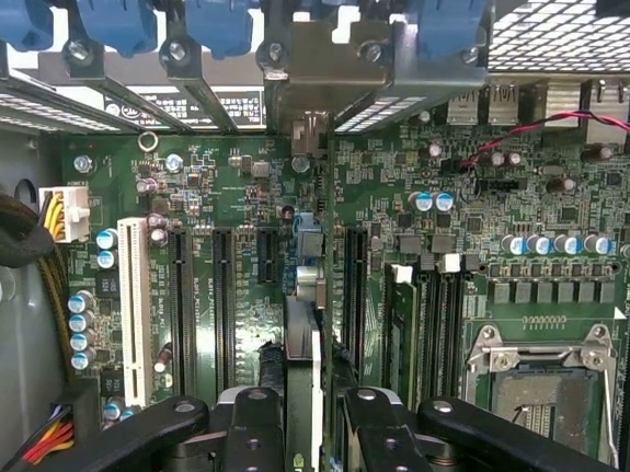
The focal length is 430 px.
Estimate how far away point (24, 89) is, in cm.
10.1
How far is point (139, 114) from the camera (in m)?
0.153
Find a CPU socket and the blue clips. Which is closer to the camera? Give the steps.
CPU socket: pixel (539, 376), depth ≈ 21.2 cm
Blue clips: pixel (218, 2), depth ≈ 7.4 cm
Comparison: 7.4 < 21.2
Closer to the camera: blue clips
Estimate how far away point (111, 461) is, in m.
0.078
